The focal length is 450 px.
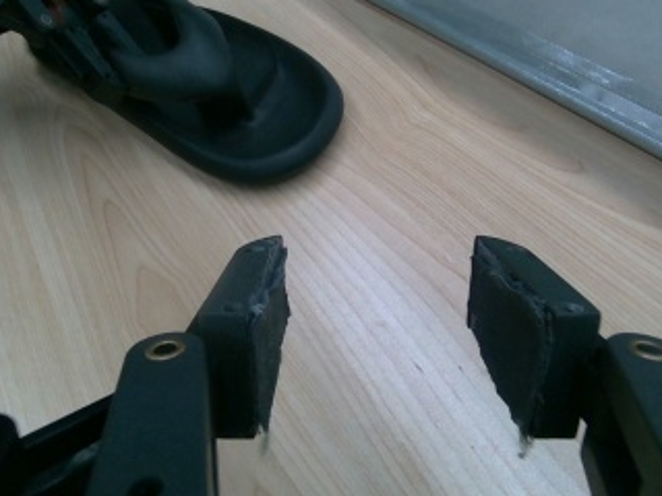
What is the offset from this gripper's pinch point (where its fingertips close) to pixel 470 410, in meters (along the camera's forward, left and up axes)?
(0.067, -0.045, -0.059)

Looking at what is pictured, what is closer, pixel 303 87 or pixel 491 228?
pixel 491 228

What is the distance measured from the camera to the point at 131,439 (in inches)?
2.05

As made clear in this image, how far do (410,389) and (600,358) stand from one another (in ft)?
0.409

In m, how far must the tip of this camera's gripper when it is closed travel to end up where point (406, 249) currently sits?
0.117

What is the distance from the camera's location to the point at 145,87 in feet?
0.821

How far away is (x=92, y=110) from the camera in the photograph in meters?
0.324

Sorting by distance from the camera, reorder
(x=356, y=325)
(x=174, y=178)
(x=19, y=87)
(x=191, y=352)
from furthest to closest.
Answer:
(x=19, y=87) > (x=174, y=178) > (x=356, y=325) > (x=191, y=352)

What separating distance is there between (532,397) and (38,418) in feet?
0.699

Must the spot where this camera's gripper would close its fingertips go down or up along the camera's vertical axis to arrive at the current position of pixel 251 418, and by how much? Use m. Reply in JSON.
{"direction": "down", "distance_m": 0.021}

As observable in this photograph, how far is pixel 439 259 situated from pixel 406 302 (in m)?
0.029

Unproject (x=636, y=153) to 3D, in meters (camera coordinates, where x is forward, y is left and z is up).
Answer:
(0.239, -0.167, 0.051)

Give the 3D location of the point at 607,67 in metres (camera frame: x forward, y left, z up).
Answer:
(0.274, -0.173, 0.113)

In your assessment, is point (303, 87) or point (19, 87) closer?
point (303, 87)

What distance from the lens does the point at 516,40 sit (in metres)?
0.299

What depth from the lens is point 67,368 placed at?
0.700 ft

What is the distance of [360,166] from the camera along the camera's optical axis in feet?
0.854

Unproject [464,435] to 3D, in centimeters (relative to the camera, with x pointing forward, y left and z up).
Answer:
(17.4, -5.2, -7.3)

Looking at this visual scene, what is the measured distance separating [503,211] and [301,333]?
12.0 cm

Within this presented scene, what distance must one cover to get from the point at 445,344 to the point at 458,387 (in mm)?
19

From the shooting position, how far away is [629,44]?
0.932 feet

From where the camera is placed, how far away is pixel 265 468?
178 mm

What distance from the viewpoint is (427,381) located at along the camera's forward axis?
187mm

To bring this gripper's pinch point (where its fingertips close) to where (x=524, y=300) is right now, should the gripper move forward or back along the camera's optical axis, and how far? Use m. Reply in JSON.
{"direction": "back", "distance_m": 0.035}

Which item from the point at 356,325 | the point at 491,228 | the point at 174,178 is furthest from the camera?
the point at 174,178

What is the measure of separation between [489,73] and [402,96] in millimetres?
60

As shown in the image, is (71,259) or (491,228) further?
(71,259)
